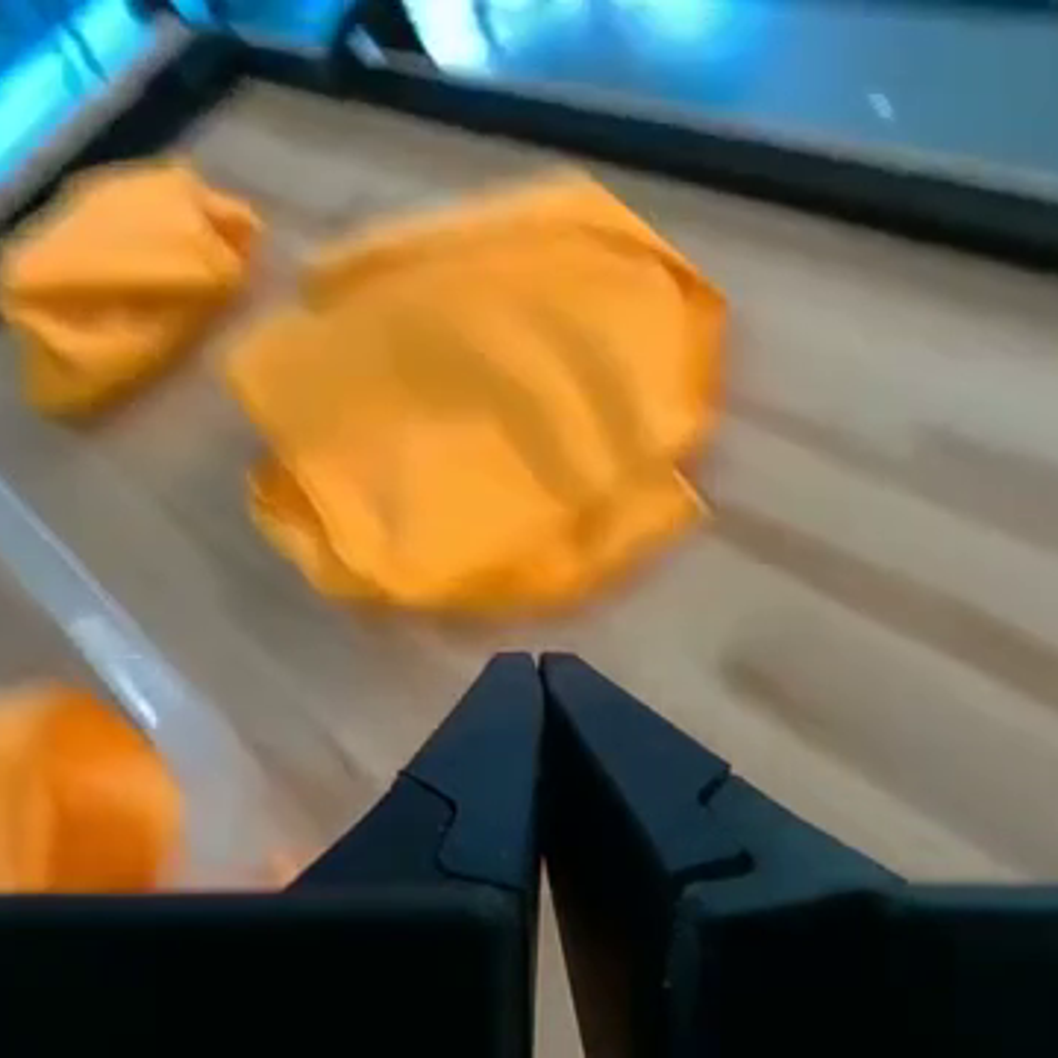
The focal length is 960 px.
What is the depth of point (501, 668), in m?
0.101
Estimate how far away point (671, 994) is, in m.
0.061
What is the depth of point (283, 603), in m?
0.385
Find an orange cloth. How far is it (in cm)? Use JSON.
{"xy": [480, 383], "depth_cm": 35.9}
